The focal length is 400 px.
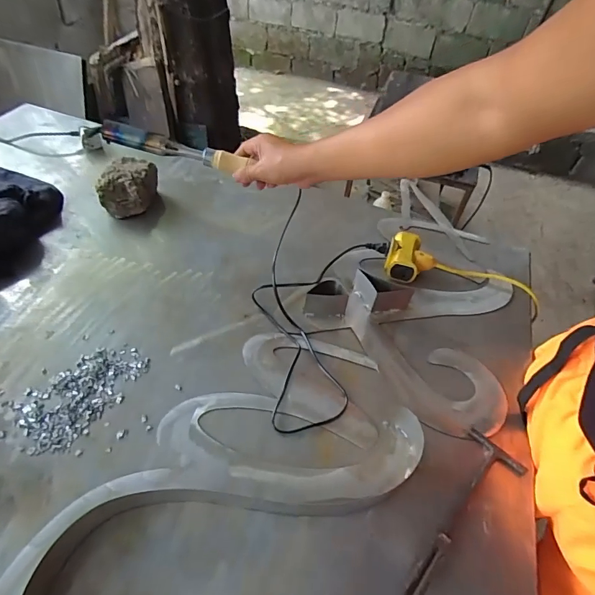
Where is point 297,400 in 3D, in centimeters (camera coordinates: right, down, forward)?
(0.0, 14.1, 54.6)

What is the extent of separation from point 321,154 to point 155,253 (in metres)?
0.34

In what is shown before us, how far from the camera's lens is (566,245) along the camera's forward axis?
6.737 ft

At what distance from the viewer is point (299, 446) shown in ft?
1.66

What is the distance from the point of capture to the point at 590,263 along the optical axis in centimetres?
197.2

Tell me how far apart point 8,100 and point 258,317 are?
153.0 centimetres

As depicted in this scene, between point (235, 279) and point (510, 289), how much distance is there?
0.48 m

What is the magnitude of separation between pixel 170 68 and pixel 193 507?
1492 millimetres

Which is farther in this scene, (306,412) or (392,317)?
(392,317)

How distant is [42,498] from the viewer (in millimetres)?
454

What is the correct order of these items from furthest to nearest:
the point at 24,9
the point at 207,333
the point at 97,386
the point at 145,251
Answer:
the point at 24,9 > the point at 145,251 > the point at 207,333 > the point at 97,386

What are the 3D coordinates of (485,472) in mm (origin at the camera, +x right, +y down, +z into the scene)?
(238, 221, 504)

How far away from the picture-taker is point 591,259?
6.506ft

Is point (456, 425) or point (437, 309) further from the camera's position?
point (437, 309)

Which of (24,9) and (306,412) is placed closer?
(306,412)

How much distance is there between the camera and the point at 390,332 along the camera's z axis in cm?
63.6

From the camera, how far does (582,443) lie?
424 mm

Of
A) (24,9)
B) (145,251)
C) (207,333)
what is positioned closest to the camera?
(207,333)

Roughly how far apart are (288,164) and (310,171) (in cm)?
3.4

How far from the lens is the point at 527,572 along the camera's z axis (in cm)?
43.3

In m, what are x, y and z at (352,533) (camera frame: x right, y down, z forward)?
(0.062, 0.264, 0.446)

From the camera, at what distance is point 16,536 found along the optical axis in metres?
0.43

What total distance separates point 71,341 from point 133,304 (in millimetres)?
102
